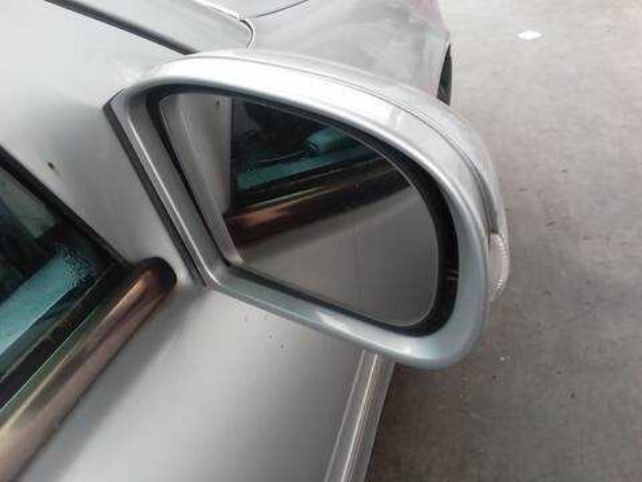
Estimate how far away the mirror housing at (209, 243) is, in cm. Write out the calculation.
Endpoints: (109, 103), (510, 261)
True size ≈ 30.7 cm
Size in the image = √((510 − 109)² + (261 − 103)²) = 431 px
Focal length ≈ 460 px
Depth = focal length × true size / size in the image = 460 × 30.7 / 431 = 32.8 cm
